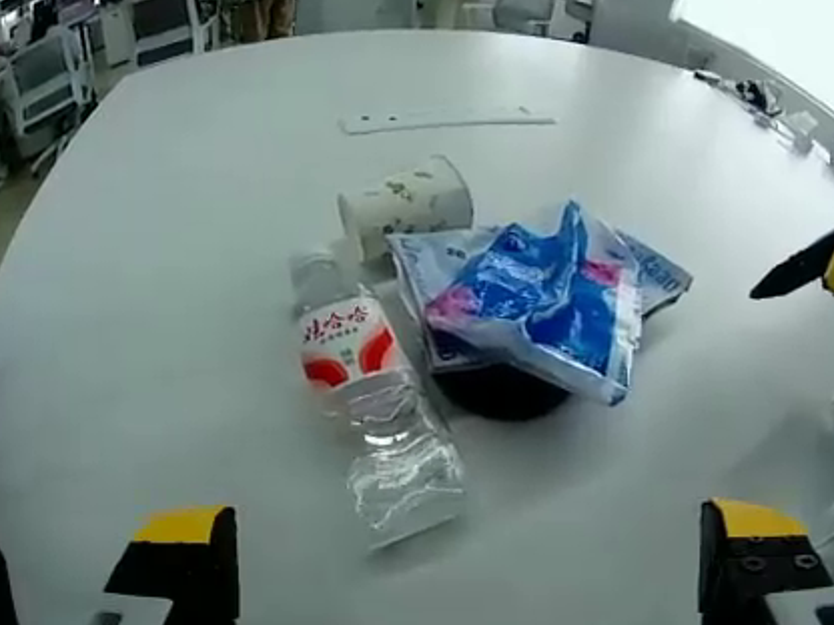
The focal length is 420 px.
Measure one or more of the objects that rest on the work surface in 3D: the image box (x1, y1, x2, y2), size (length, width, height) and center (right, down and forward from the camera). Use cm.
clear plastic bottle: [291, 250, 463, 547], [16.3, 4.9, 5.8], [-3.2, 3.4, 21.6] cm

